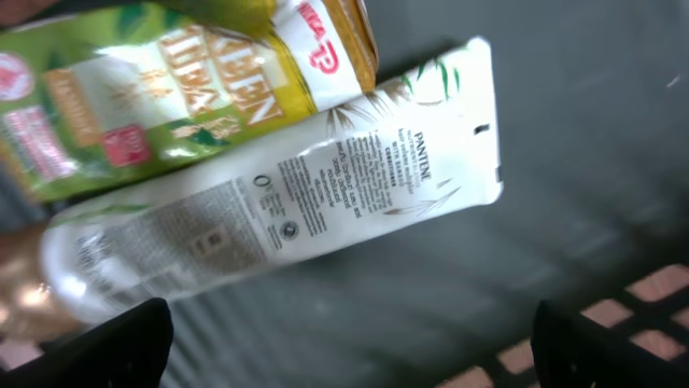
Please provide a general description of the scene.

A white tube with printed text and a copper-coloured cap lies beside a green and yellow packet on a dark grey surface. Two black gripper tips are visible along the lower edge, and a dark lattice with openings appears at the lower right.

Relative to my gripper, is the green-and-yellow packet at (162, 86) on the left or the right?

left

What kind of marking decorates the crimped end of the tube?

Green and grey leaf designs

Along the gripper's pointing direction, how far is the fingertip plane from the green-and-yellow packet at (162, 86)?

about 49 mm

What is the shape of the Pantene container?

It is an elongated tube that flattens to a straight edge at the end opposite its cap.

